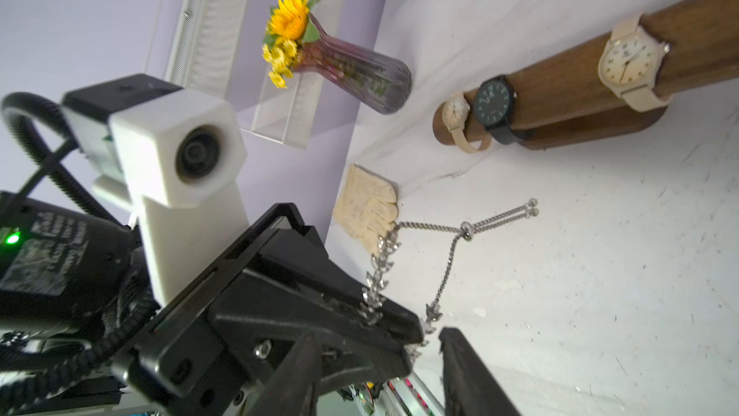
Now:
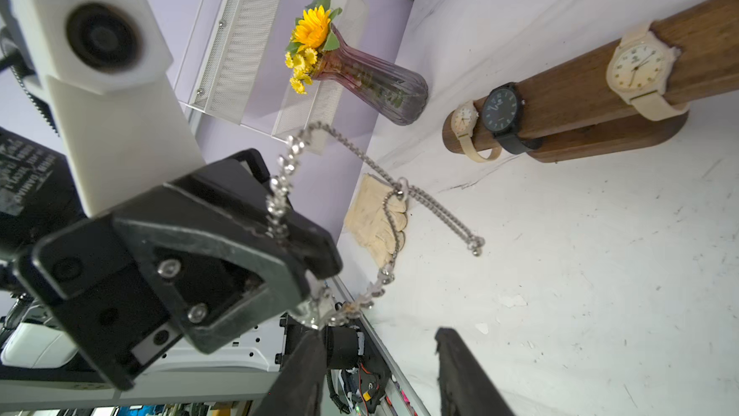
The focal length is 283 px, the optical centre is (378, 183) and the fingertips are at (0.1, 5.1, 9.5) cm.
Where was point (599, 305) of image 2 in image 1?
[590, 285]
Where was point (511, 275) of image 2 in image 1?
[506, 260]
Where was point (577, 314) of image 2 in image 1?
[570, 294]
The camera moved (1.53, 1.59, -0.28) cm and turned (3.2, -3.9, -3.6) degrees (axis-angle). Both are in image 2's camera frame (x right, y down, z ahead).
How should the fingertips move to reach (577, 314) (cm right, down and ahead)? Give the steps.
Match in image 1: (570, 294)
Lens distortion: small
Without the rotation = (570, 294) rotated by (-3.2, 3.9, 3.6) degrees = (597, 332)
Parallax in x = 597 - 577 = 20 px
Pixels from centre = 597 - 378 = 219 px
Depth = (focal length * move right - pixels from centre * move ahead) / parallax = (283 * 1.53 - 219 * (-0.28)) / 20 = (432.99 - (-61.32)) / 20 = 494.31 / 20 = 24.7 cm
Right of the camera ≈ 17.5 cm
Down from the camera ≈ 10.6 cm
Offset = (right, down, depth) - fingertips = (17.5, 10.6, 24.7) - (0.1, 5.1, 9.5) = (17.4, 5.5, 15.2) cm
Between the fingers? no
